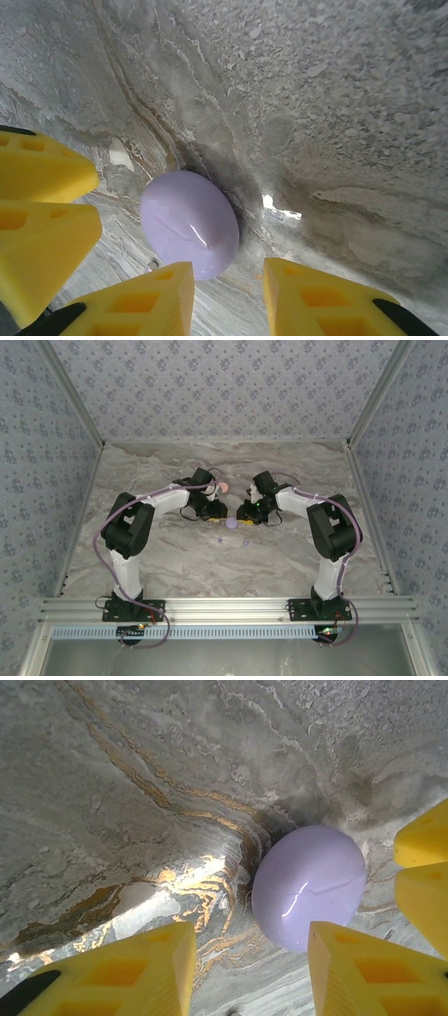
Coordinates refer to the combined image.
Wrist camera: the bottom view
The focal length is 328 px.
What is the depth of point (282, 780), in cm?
12.2
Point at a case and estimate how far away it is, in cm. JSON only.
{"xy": [309, 884], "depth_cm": 11.4}
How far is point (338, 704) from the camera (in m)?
0.127
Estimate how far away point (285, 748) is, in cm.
11.9
